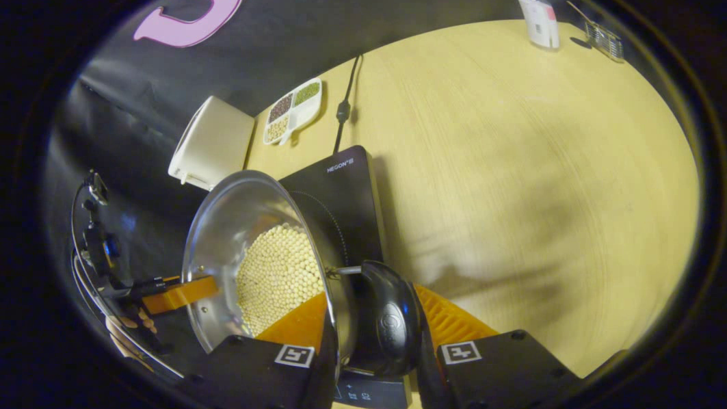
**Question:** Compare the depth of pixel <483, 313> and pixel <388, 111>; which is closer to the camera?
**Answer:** Pixel <483, 313>

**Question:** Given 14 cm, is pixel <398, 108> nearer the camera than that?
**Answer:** No

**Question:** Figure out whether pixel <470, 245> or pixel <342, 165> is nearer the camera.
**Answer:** Pixel <470, 245>

